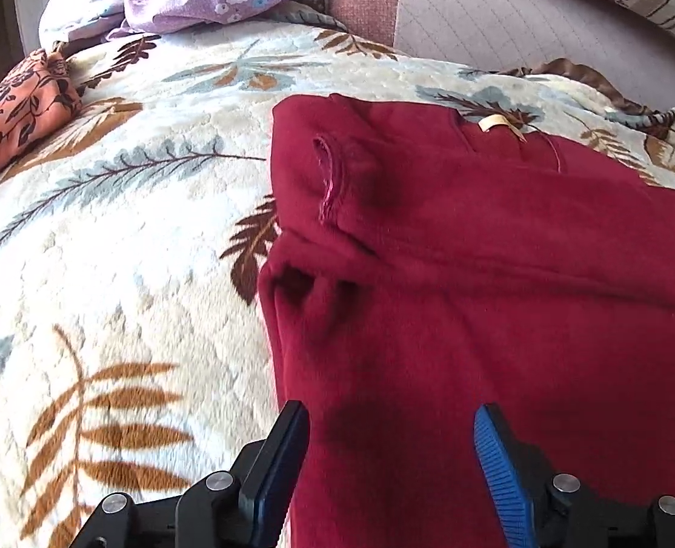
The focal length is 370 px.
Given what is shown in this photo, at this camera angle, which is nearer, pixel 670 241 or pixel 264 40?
pixel 670 241

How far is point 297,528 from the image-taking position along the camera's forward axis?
0.357ft

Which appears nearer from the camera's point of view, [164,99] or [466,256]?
[466,256]

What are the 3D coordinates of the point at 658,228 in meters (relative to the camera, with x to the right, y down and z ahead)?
(0.262, -0.049, 0.225)

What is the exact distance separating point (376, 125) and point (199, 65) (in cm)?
25.5

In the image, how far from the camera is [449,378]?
0.15m

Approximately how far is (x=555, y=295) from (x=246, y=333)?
17.0 centimetres

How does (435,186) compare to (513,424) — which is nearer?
(513,424)

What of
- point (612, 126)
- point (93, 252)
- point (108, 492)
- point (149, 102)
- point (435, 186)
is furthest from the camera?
point (612, 126)

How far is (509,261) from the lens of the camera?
197 mm

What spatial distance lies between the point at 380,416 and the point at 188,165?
8.58 inches

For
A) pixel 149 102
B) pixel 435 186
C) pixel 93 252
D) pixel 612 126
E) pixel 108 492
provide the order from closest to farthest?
pixel 108 492, pixel 93 252, pixel 435 186, pixel 149 102, pixel 612 126

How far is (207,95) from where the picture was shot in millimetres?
319

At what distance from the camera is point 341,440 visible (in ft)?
0.42

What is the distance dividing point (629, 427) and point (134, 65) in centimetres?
60.4

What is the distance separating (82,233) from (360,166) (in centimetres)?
18.6

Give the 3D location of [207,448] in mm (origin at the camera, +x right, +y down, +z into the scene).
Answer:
(-55, 68, 134)

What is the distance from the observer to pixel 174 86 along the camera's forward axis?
1.125ft

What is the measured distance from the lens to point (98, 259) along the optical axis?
19.5 centimetres

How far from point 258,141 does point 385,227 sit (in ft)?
0.46

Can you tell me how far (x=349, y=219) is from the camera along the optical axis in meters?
0.19

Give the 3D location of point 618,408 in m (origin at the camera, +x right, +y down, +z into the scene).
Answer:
(0.144, 0.066, 0.143)

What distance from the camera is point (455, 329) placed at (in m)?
0.17
